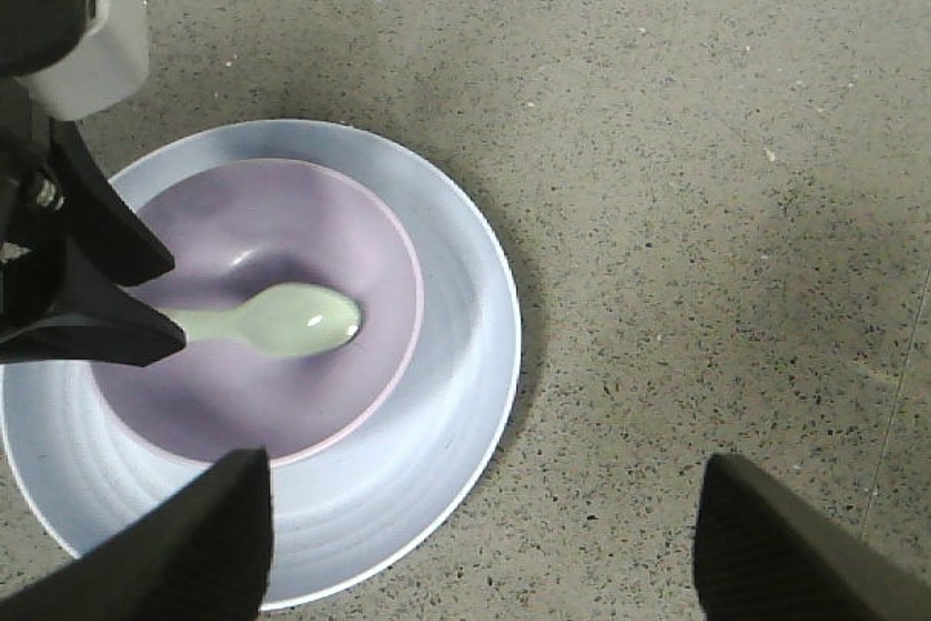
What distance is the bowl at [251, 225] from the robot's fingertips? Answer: Around 258 mm, I'd say.
